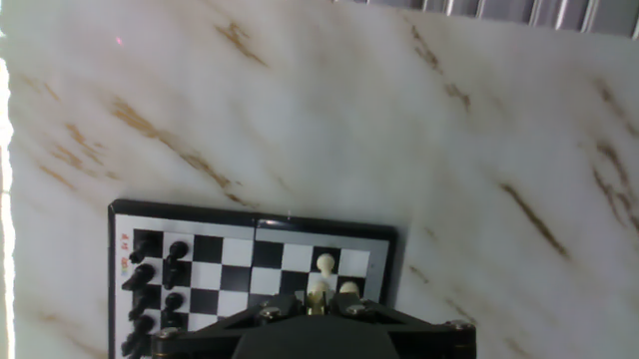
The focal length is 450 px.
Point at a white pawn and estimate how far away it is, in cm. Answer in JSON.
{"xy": [324, 260], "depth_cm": 33.7}
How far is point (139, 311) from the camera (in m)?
0.329
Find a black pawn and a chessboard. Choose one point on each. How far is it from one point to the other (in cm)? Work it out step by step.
Black pawn: at (141, 278), depth ~ 32.9 cm
Chessboard: at (203, 260), depth ~ 34.0 cm
Offset in the image plane ~ 4.3 cm
Depth offset = 34.0 - 32.9 = 1.1 cm
Total distance = sqrt(offset in the image plane**2 + depth offset**2) = sqrt(4.3**2 + 1.1**2) = 4.4 cm
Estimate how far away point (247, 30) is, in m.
0.308
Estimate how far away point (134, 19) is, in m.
0.306
